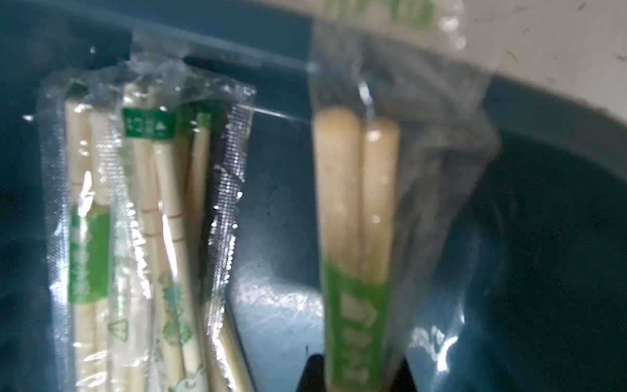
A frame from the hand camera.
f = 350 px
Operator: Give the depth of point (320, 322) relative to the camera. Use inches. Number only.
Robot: 4.8
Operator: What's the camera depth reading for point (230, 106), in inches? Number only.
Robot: 3.7
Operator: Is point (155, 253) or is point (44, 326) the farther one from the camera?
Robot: point (44, 326)
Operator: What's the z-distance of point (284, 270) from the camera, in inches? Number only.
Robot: 4.5
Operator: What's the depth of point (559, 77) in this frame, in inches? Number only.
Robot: 3.9
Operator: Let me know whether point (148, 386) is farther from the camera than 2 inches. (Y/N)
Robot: Y
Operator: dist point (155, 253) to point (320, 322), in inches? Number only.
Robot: 2.2
